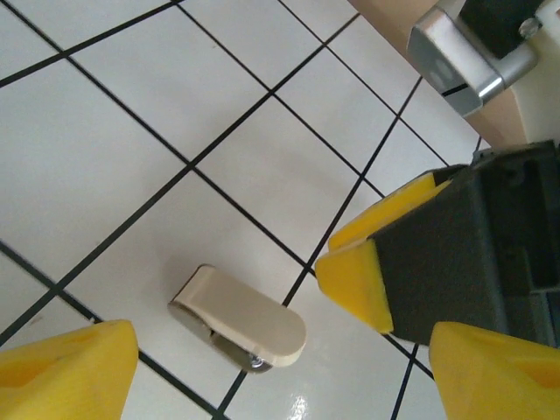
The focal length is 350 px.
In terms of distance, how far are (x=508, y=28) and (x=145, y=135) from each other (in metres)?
0.187

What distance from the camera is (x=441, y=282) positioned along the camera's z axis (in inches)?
4.27

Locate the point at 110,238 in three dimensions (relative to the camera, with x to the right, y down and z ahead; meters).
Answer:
(-0.088, 0.014, 0.181)

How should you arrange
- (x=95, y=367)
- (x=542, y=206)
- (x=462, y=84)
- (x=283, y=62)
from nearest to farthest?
(x=95, y=367) < (x=542, y=206) < (x=462, y=84) < (x=283, y=62)

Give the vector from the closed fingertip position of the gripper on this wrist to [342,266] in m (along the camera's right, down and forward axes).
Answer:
(0.023, -0.014, 0.036)

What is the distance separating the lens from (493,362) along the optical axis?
6.8 cm

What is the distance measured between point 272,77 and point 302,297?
177 mm

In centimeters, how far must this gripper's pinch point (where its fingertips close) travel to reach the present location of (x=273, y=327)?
7.3

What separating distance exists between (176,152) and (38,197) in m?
0.078

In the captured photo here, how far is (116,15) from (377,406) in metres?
0.310

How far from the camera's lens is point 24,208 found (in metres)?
0.168

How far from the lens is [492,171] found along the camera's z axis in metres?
0.103

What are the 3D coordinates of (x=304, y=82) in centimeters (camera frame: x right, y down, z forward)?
(2.3, -11.1, 29.8)

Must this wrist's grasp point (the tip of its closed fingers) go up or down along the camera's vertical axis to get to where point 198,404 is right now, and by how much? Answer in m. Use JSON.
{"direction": "down", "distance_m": 0.062}

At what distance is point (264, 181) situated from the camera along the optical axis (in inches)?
9.44

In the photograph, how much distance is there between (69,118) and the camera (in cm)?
19.5

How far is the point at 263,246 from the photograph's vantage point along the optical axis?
22.1 centimetres

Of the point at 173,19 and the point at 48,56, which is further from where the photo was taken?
the point at 173,19

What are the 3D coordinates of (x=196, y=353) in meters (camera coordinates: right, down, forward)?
(-0.043, 0.074, 0.180)

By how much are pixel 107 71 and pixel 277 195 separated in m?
0.135

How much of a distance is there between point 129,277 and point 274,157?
0.128 metres

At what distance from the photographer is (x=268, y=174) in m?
0.244

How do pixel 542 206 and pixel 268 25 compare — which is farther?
pixel 268 25

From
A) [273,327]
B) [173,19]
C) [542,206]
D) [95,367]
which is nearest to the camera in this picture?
[95,367]

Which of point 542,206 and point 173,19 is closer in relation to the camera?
point 542,206

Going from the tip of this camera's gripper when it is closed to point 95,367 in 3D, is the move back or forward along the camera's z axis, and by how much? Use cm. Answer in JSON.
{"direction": "back", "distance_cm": 1.9}

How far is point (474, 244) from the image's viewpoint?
0.335 feet
